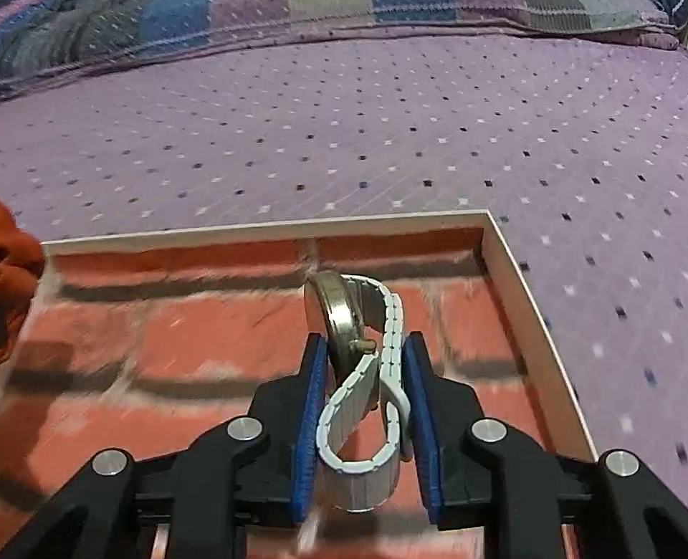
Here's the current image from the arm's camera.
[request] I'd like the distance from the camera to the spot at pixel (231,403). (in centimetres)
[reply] Approx. 22.5 cm
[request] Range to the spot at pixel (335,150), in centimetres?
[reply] Approx. 41.6 cm
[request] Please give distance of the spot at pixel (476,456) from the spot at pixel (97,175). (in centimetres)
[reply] Approx. 47.8 cm
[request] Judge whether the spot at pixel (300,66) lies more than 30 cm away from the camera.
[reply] Yes
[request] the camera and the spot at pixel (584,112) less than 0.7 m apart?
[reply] Yes
